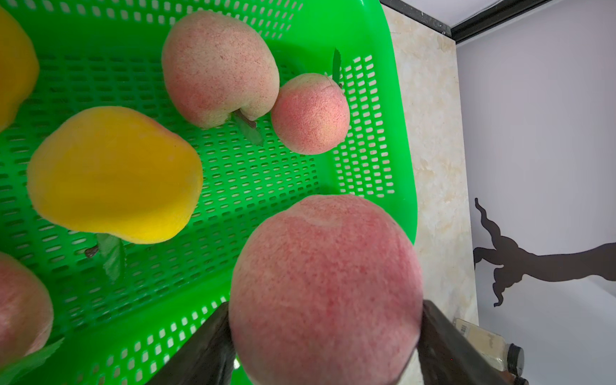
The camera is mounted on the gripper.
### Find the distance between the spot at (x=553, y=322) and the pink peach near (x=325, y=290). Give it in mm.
723 millimetres

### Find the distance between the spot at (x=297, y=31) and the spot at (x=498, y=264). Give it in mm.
666 millimetres

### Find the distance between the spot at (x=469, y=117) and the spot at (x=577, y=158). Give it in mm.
214 millimetres

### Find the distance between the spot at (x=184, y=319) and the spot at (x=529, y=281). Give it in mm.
692 millimetres

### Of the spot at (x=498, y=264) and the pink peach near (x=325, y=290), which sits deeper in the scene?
the spot at (x=498, y=264)

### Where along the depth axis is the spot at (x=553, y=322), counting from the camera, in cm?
50 centimetres

